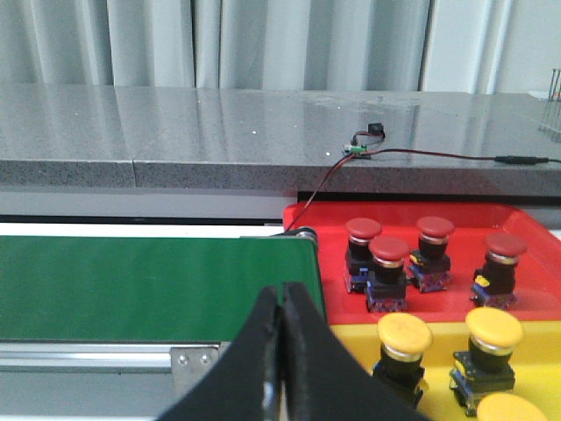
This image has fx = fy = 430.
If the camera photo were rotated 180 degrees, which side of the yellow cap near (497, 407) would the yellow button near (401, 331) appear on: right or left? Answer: right
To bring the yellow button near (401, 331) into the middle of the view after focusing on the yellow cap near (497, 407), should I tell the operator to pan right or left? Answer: left
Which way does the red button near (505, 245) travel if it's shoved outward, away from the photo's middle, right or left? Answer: right
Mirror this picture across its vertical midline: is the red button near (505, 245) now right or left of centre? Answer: left
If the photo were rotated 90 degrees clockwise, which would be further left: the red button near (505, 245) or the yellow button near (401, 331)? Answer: the yellow button
